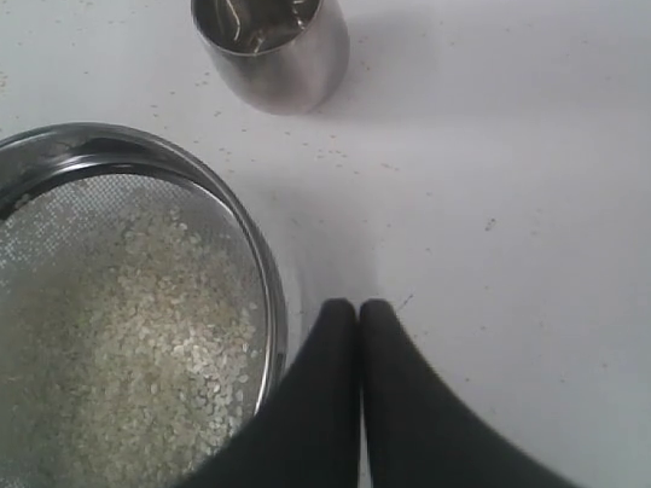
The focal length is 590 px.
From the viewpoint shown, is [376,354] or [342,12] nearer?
[376,354]

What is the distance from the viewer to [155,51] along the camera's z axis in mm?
359

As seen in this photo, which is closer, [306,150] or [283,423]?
[283,423]

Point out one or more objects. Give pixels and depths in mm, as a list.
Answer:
- steel cup [269,23]: 332 mm

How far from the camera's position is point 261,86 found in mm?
299

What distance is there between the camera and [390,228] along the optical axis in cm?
30.6

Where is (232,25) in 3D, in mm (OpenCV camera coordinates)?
(-51, -120, 323)

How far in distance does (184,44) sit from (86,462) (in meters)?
0.234

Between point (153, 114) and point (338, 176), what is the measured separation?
0.389ft

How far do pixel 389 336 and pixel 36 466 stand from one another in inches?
10.53

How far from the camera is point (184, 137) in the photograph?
34.2cm

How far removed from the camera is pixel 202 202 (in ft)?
1.053

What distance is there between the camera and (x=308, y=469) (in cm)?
6.6

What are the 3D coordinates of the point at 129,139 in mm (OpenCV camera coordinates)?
(-97, -52, 298)

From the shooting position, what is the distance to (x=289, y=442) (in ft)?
0.237

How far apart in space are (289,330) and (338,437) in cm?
22.9

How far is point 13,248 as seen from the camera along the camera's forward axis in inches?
13.24
